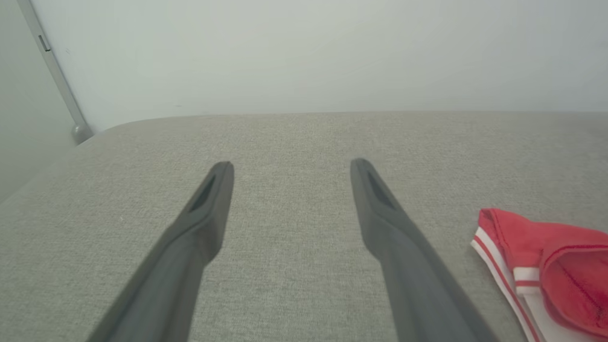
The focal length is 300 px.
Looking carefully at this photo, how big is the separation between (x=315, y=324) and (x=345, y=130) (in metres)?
0.27

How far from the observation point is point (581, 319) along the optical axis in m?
0.16

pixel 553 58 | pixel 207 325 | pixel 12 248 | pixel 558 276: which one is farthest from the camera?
pixel 553 58

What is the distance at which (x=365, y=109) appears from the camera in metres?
0.68

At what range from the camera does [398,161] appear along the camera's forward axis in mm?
335

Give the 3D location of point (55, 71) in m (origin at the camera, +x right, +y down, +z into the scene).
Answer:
(-0.617, -0.245, 0.698)

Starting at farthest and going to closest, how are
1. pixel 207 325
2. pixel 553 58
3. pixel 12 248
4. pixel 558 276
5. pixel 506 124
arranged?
pixel 553 58
pixel 506 124
pixel 12 248
pixel 207 325
pixel 558 276

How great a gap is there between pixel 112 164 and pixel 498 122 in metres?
0.53

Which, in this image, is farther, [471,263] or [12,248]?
[12,248]

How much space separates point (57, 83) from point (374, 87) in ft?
2.55

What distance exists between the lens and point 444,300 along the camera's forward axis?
60mm

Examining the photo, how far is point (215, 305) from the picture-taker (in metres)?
0.22

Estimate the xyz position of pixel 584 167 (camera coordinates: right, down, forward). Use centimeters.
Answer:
(30.1, -0.3, 30.4)

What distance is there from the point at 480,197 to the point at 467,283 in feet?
0.32

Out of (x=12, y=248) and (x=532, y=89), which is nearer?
(x=12, y=248)

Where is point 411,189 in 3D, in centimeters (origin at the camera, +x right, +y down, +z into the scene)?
(10.6, 1.8, 29.3)

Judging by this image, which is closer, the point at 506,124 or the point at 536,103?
the point at 506,124

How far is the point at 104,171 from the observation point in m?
0.37

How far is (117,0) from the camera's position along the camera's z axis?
1.970 ft

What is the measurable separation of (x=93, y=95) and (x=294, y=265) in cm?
79.2

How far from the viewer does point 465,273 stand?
0.721ft

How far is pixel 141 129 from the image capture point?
47.2 cm

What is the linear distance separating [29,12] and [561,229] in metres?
0.99
